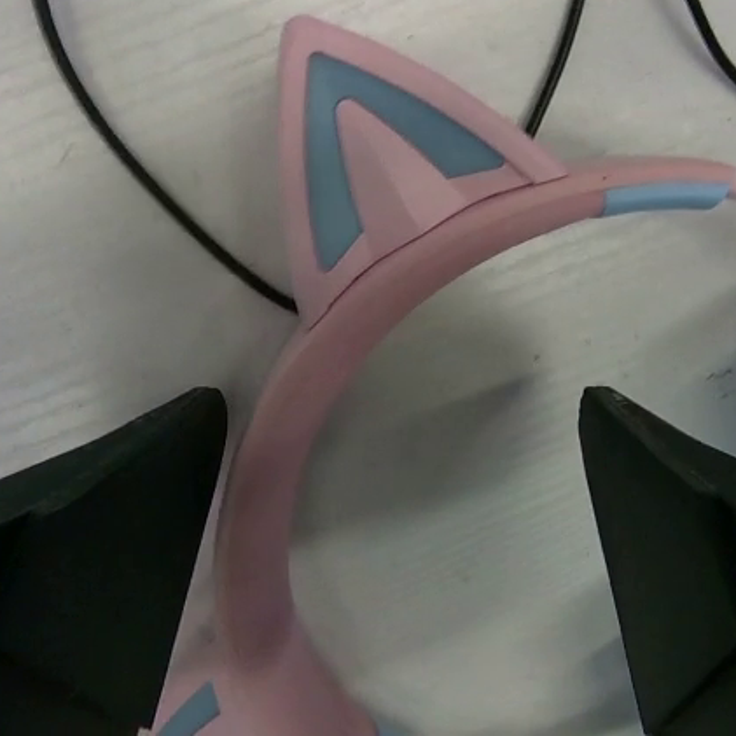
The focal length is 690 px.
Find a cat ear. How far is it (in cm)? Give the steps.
Position in the image: (392, 149)
Edges: (298, 18), (425, 231)
Span in the image = sqrt((425 - 298)^2 + (231 - 18)^2) = 248 px
Physical span: about 4.6 cm
Depth = focal length * physical span / span in the image = 690 * 4.6 / 248 = 12.8 cm
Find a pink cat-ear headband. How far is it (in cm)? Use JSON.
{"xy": [411, 184], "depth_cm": 12.3}
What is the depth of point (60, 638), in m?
0.085
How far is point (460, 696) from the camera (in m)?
0.203
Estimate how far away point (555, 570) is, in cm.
19.8
